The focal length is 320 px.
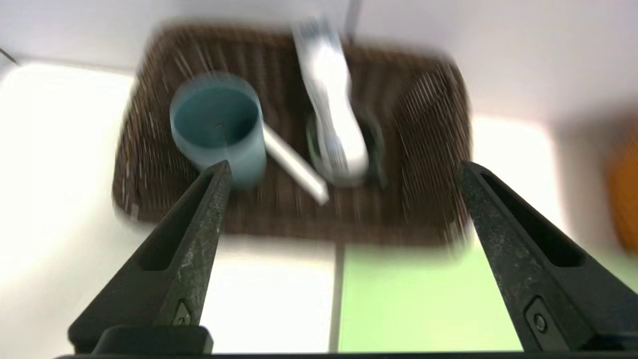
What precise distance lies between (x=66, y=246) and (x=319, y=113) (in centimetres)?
30.4

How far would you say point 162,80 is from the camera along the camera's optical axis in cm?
31.1

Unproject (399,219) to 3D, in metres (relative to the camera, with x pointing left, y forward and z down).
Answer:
(-0.095, 0.365, 0.048)

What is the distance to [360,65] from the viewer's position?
0.342 meters

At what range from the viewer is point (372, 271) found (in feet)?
1.155

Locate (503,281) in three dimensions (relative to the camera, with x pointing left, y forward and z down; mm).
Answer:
(-55, 94, 31)

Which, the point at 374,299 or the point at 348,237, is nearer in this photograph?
the point at 348,237

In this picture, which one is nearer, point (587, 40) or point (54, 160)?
point (587, 40)

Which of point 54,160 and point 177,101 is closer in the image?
point 177,101

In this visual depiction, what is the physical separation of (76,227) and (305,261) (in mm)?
253

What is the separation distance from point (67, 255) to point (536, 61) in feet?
1.767

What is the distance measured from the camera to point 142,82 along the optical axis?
11.40 inches

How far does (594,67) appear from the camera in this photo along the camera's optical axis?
1.106 feet

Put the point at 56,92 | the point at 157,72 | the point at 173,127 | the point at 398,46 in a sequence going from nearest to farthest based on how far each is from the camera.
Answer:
the point at 173,127 < the point at 157,72 < the point at 398,46 < the point at 56,92

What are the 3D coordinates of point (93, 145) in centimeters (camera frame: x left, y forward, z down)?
(26.4, 38.0, -3.8)

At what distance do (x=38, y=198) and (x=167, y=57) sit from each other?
220 mm

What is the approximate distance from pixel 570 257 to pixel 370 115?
333mm

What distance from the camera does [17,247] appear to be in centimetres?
33.6

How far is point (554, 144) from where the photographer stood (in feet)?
1.378

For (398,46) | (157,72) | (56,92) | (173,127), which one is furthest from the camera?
(56,92)

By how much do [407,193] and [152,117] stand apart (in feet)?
0.895

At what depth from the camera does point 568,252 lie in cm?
8.0

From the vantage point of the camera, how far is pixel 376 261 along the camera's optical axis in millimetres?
355
